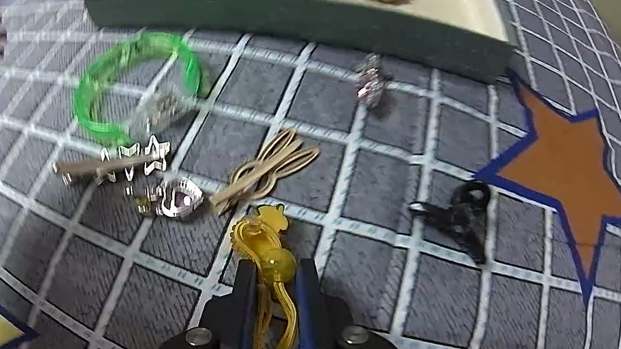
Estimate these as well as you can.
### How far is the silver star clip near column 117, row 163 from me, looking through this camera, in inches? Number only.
6.2

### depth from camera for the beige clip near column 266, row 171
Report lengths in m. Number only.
0.156

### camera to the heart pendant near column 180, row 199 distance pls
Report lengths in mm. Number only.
150

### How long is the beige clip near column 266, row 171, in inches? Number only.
2.1

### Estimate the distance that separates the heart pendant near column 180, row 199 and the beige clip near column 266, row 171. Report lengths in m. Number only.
0.041

